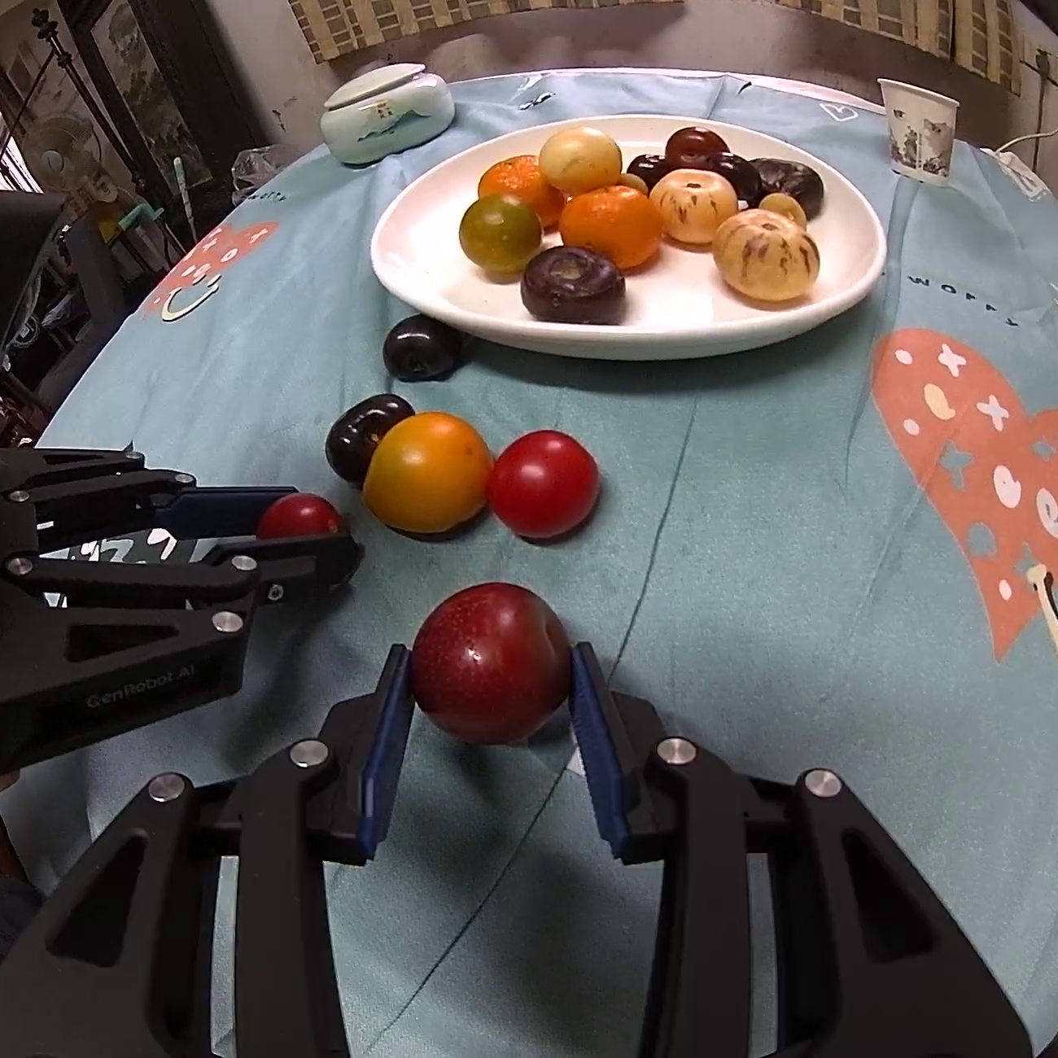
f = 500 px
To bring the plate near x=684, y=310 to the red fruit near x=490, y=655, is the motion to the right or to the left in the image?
Left.
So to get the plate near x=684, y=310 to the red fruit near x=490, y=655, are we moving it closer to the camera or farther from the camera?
Closer.
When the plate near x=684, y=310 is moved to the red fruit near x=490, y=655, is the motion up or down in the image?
Down.
